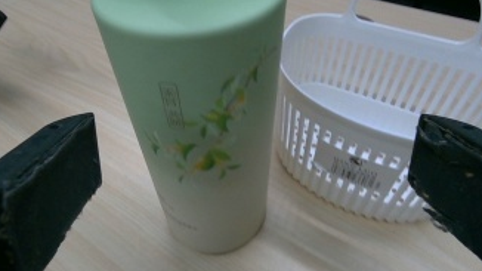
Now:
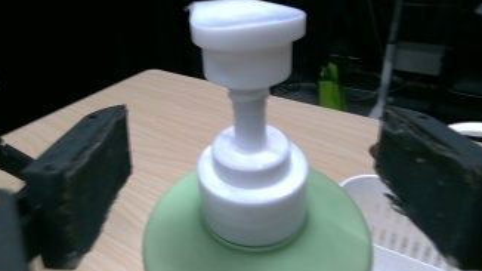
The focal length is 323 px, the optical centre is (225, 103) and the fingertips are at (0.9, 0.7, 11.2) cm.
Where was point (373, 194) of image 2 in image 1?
[328, 34]
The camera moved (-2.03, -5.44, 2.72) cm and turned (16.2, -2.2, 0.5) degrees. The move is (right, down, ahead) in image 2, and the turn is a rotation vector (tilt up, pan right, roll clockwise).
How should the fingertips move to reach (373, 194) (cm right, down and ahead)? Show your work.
Same point in image 1: (328, 34)
Lens distortion: small
Corrected for the turn = (328, 34) rotated by (-16.2, 2.2, -0.5) degrees = (339, 125)
Parallax in y = 125 - 194 = -69 px
Pixels from centre = 125 - 103 = 22 px
Depth = (focal length · move down - pixels from centre · move ahead) / parallax = (323 · (-5.44) - 22 · 2.72) / (-69) = (-1757.12 - 59.84) / (-69) = -1816.96 / (-69) = 26.3 cm
Right of the camera = (x - centre x) · depth / focal length = (373 - 225) · 26.3 / 323 = 12.1 cm
Down from the camera = (y - centre y) · depth / focal length = (194 - 103) · 26.3 / 323 = 7.4 cm
Offset = (right, down, depth) - fingertips = (12.1, 7.4, 26.3) - (0.9, 0.7, 11.2) = (11.2, 6.7, 15.1) cm
Would closing now pinch that exact spot? no
